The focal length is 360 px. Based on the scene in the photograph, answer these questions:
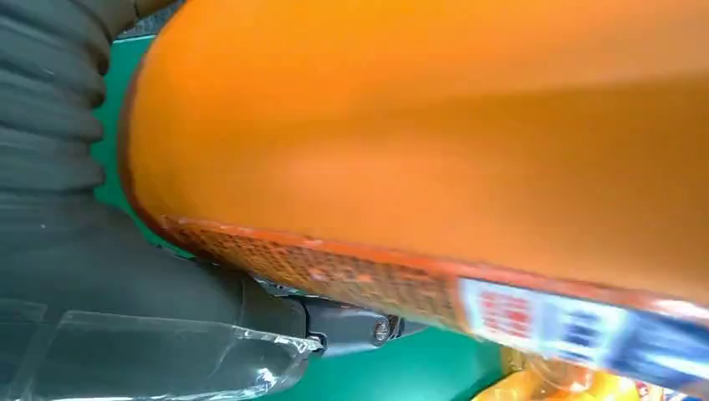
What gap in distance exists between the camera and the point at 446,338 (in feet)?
1.090

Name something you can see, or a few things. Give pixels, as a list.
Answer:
- bottle (419, 125)

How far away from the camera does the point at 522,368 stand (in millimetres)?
387

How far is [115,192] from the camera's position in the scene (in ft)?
0.624
